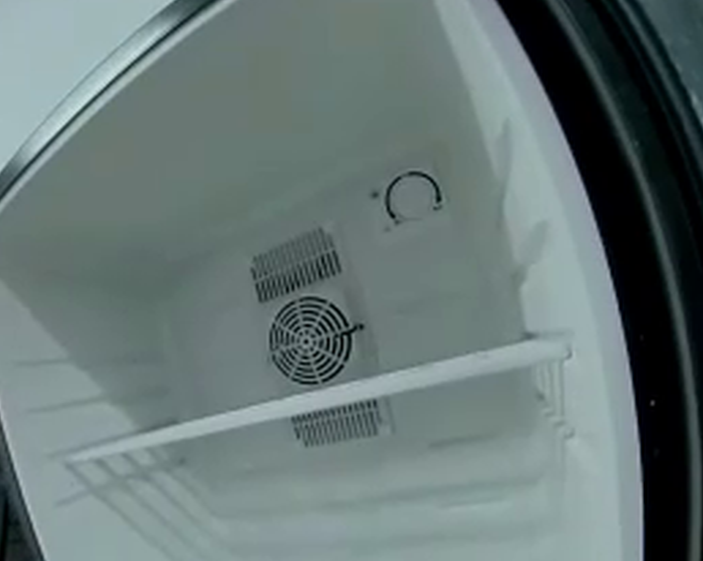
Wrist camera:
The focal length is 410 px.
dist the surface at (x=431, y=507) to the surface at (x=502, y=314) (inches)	7.1
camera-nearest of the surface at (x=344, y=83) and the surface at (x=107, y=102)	surface at (x=107, y=102)
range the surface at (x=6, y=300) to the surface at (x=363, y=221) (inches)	12.4
